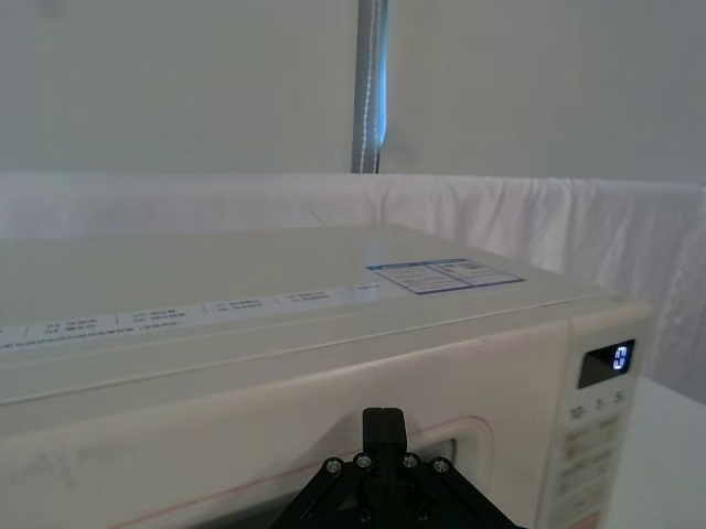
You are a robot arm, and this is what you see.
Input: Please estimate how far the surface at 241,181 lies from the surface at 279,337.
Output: ~13.4 inches
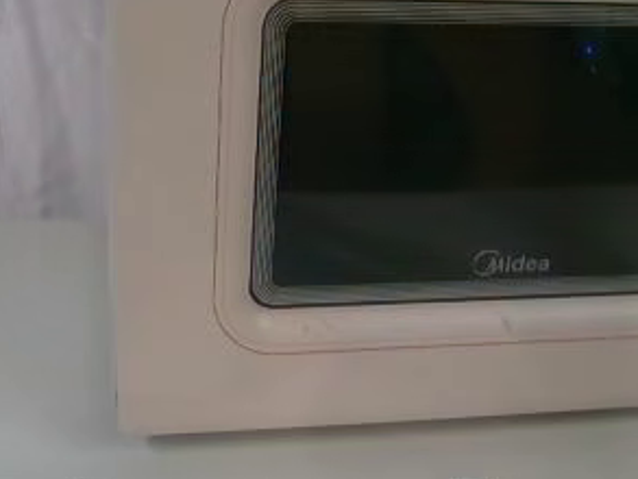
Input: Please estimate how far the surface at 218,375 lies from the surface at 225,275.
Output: ~1.8 inches
